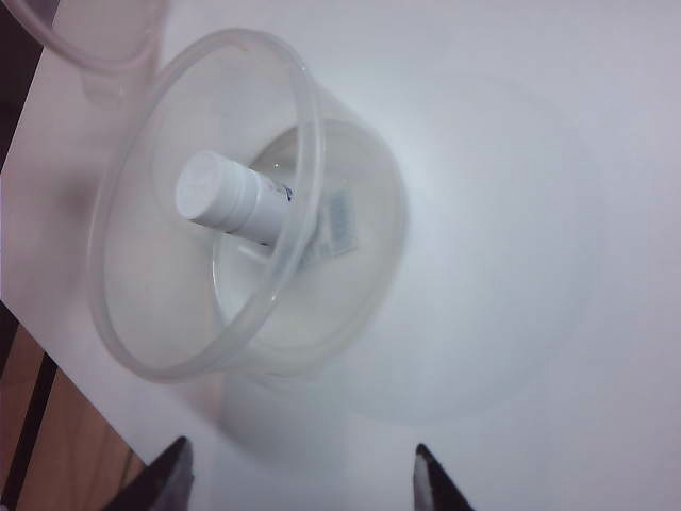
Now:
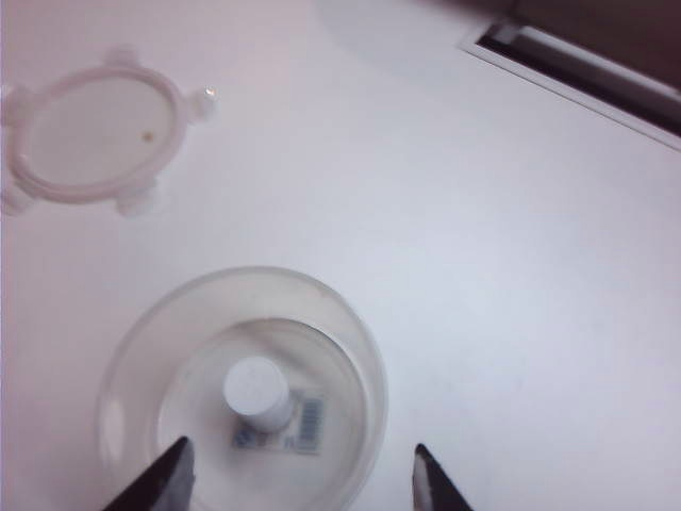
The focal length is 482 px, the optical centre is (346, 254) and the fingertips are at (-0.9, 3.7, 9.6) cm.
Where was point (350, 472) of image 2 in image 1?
[394, 251]
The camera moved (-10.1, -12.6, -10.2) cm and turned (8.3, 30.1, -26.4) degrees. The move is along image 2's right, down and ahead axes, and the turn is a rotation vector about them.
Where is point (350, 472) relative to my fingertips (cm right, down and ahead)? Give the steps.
Same point in image 1: (394, 251)
Lens distortion: small
With the camera's turn undone = (394, 251) rotated by (-8.3, -30.1, 26.4) degrees = (114, 284)
Disparity in x = 114 − 350 = -236 px
Pixels from centre = 114 − 346 = -232 px
Depth = (focal length × move right − pixels from centre × move ahead) ÷ disparity = (482 × (-10.1) − (-232) × (-10.2)) ÷ (-236) = (-4868.2 − 2366.4) ÷ (-236) = -7234.6 ÷ (-236) = 30.7 cm
Right of the camera = (x − centre x) × depth ÷ focal length = (350 − 346) × 30.7 ÷ 482 = 0.3 cm
Down from the camera = (y − centre y) × depth ÷ focal length = (472 − 254) × 30.7 ÷ 482 = 13.9 cm
Offset = (right, down, depth) − fingertips = (0.3, 13.9, 30.7) − (-0.9, 3.7, 9.6) = (1.2, 10.2, 21.1) cm
Between the fingers? no
